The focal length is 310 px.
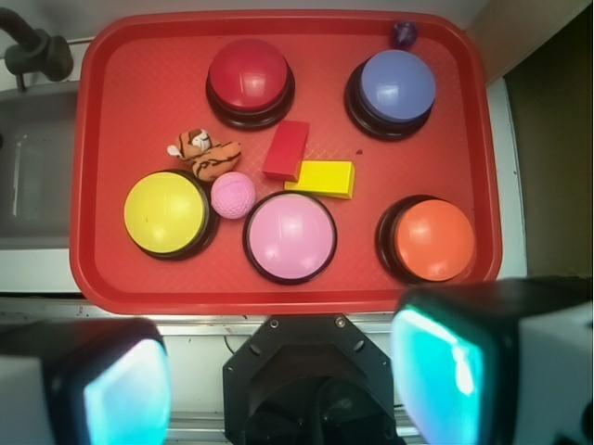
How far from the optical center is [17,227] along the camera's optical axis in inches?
11.92

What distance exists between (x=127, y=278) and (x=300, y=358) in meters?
0.182

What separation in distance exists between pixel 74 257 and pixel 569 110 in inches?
18.92

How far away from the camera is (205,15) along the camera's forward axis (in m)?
0.300

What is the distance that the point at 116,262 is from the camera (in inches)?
11.66

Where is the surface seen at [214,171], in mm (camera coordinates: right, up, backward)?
(-60, 50, -274)

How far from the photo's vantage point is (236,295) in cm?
29.0

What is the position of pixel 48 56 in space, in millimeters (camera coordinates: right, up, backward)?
(-239, 175, -285)

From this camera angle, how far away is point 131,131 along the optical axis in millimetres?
305

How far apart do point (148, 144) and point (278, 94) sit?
139mm

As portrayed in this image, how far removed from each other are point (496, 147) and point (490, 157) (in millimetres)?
40

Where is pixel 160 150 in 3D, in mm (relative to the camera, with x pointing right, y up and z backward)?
(-122, 76, -303)

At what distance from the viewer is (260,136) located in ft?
0.986

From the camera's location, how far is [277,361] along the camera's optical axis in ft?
0.838

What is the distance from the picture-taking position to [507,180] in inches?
12.26

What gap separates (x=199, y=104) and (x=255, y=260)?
0.171 meters

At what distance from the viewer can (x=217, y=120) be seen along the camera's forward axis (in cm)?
30.5

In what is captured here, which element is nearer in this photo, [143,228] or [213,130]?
[143,228]

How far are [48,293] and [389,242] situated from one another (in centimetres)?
34.2

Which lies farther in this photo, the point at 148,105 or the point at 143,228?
the point at 148,105

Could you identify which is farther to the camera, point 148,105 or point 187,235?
point 148,105
